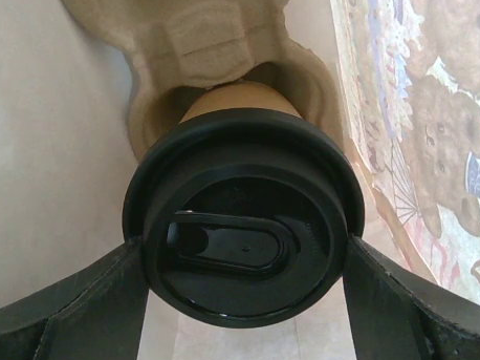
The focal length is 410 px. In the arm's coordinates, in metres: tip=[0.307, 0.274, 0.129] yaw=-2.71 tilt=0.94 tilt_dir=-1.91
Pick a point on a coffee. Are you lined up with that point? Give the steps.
Coffee: at (242, 199)
Going straight down, the gripper lands at: (246, 245)
Offset right in the picture: about -0.002 m
Offset up in the picture: about 0.017 m
Picture right, in the arm's axes = (cos(yaw), sin(yaw)) = (cos(-2.71), sin(-2.71)) = (-0.908, -0.418)
Picture up, in the arm's axes = (-sin(yaw), cos(yaw)) = (0.418, -0.908)
Move = offset right * picture right + offset up * picture up = -0.002 * (-0.908, -0.418) + 0.017 * (0.418, -0.908) = (0.009, -0.015) m
New position = tip + move = (0.307, 0.274) + (0.009, -0.015) = (0.316, 0.259) m
Length of the move = sqrt(0.009^2 + (-0.015)^2) = 0.017 m
Lined up (within 0.02 m)? 0.017 < 0.02, so yes
